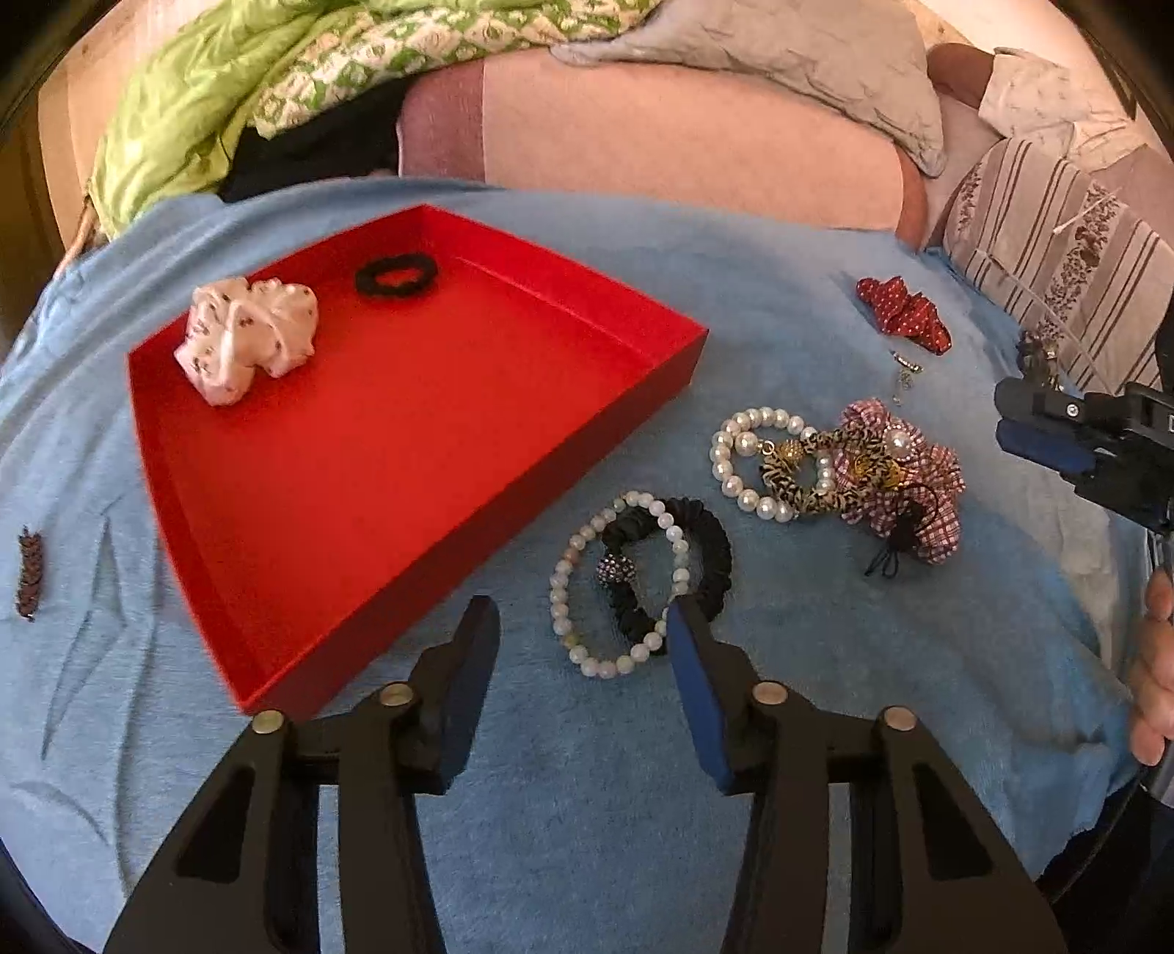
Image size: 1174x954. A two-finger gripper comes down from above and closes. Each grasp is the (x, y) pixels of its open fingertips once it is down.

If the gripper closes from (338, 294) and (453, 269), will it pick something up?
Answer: Yes

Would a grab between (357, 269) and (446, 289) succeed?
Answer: No

